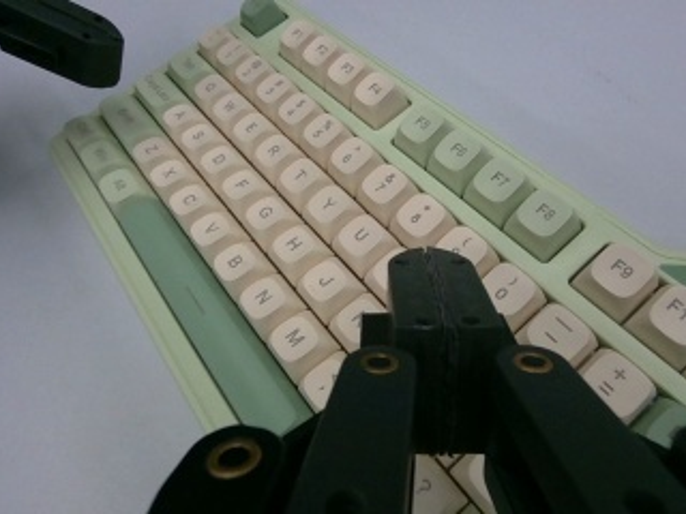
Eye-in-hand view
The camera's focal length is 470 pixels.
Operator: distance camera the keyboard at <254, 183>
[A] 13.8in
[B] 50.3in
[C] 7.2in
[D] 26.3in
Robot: C
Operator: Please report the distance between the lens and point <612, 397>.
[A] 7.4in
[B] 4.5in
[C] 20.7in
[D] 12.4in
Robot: B
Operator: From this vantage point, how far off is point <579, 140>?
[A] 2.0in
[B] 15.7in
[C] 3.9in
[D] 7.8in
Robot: D
